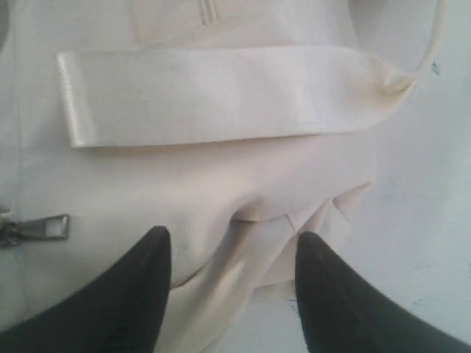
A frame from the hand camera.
In this picture, how far from the camera is the shiny strap @ (221, 95)?
Answer:
Approximately 5.4 inches.
What move in the plane normal to the approach direction makes the tool tip face the shiny strap @ (221, 95) head-on?
Answer:
0.2 inches left / 1.8 inches up.
